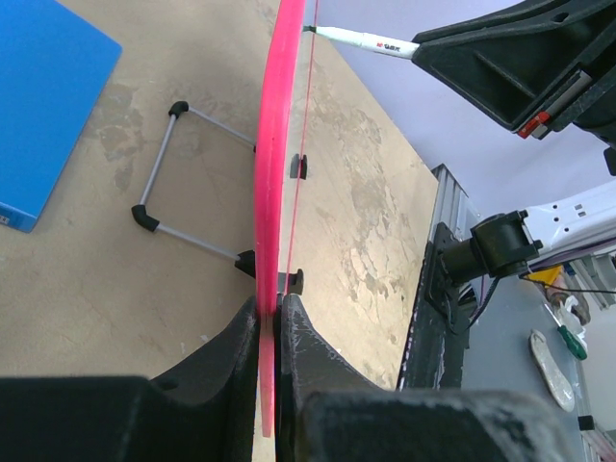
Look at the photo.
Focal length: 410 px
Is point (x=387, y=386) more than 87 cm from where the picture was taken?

Nope.

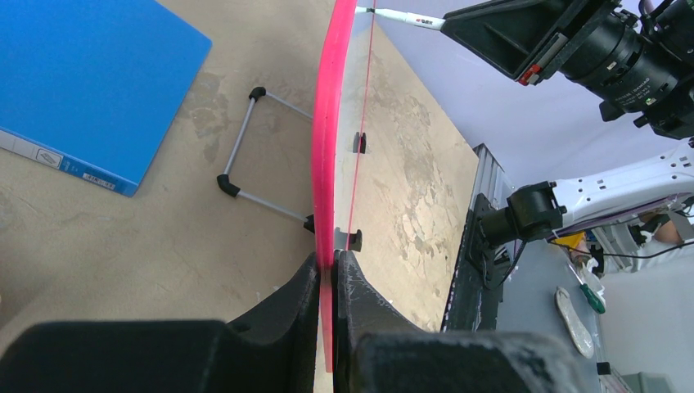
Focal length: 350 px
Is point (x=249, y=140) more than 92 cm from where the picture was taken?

Nope.

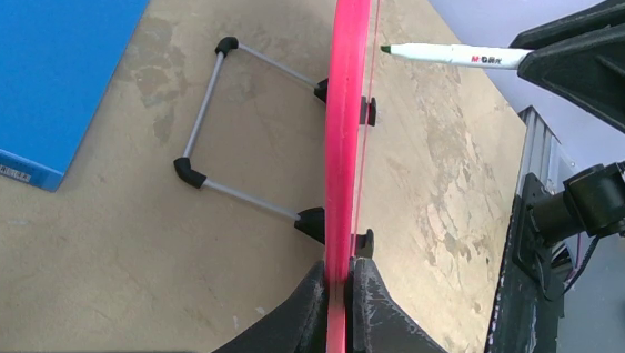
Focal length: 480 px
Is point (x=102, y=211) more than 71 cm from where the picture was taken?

Nope.

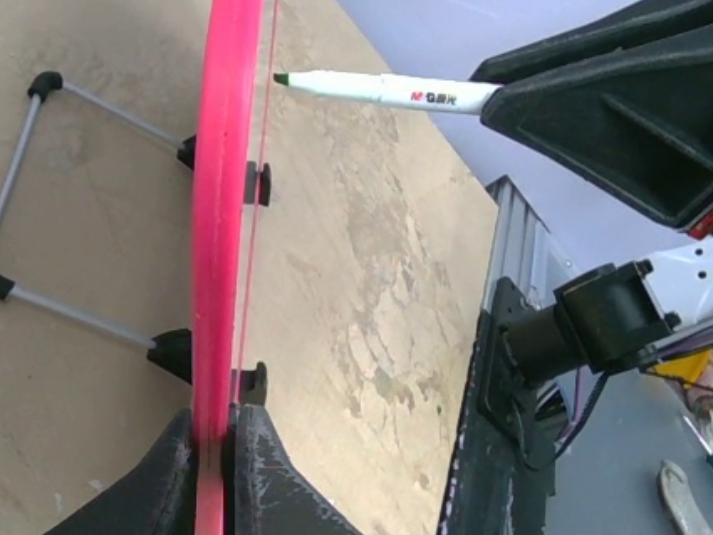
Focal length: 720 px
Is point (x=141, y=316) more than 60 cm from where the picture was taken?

Nope.

